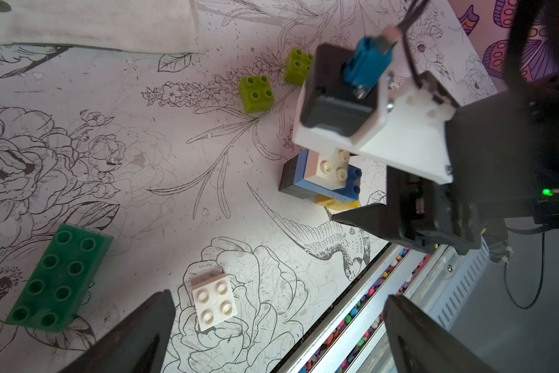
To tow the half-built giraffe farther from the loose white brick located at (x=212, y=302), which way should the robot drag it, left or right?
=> right
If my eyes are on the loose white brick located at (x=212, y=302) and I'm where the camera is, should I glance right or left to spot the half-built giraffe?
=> right
